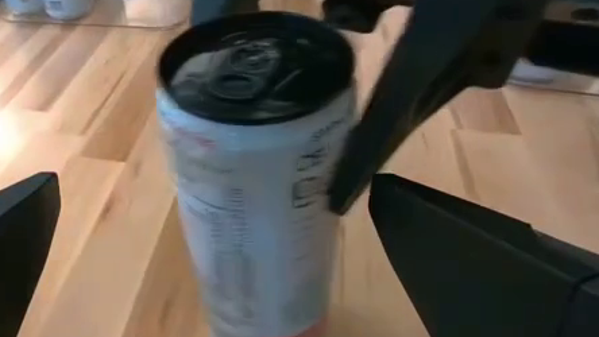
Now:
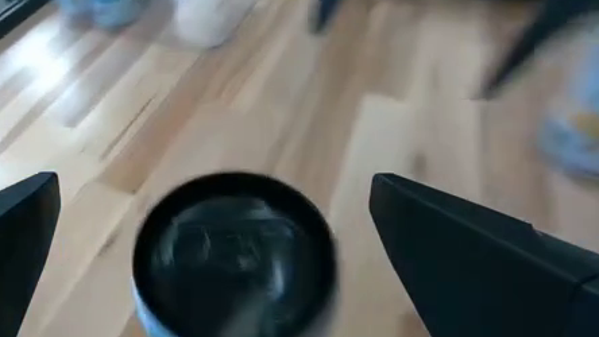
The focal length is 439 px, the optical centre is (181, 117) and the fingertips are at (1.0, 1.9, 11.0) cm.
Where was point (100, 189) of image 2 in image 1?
[86, 162]
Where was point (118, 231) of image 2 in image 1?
[114, 196]
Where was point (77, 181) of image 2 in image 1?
[60, 158]
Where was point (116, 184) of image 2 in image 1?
[103, 155]
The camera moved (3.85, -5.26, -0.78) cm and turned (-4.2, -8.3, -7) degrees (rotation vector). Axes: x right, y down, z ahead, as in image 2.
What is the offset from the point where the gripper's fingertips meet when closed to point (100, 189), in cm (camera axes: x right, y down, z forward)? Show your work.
Same point in image 1: (86, 162)
Lens distortion: small
With the camera's turn undone = (86, 162) rotated by (4.2, 8.3, 7) degrees = (148, 121)
Parallax in y = 121 - 189 = -68 px
Pixels from centre = 121 - 117 = 4 px
Depth = (focal length · move down - pixels from centre · move ahead) / parallax = (439 · (-5.26) - 4 · (-0.78)) / (-68) = (-2309.14 - (-3.12)) / (-68) = -2306.02 / (-68) = 33.9 cm
Right of the camera = (x - centre x) · depth / focal length = (100 - 181) · 33.9 / 439 = -6.3 cm
Down from the camera = (y - centre y) · depth / focal length = (189 - 117) · 33.9 / 439 = 5.6 cm
Offset = (right, down, depth) - fingertips = (-6.3, 5.6, 33.9) - (1.0, 1.9, 11.0) = (-7.3, 3.7, 22.9) cm
Between the fingers? no
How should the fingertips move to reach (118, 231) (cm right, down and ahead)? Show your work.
Same point in image 1: (114, 196)
Lens distortion: small
With the camera's turn undone = (114, 196) rotated by (4.2, 8.3, 7) degrees = (171, 158)
Parallax in y = 158 - 231 = -73 px
Pixels from centre = 158 - 117 = 41 px
Depth = (focal length · move down - pixels from centre · move ahead) / parallax = (439 · (-5.26) - 41 · (-0.78)) / (-73) = (-2309.14 - (-31.98)) / (-73) = -2277.16 / (-73) = 31.2 cm
Right of the camera = (x - centre x) · depth / focal length = (118 - 181) · 31.2 / 439 = -4.5 cm
Down from the camera = (y - centre y) · depth / focal length = (231 - 117) · 31.2 / 439 = 8.1 cm
Offset = (right, down, depth) - fingertips = (-4.5, 8.1, 31.2) - (1.0, 1.9, 11.0) = (-5.5, 6.2, 20.2) cm
Between the fingers? no
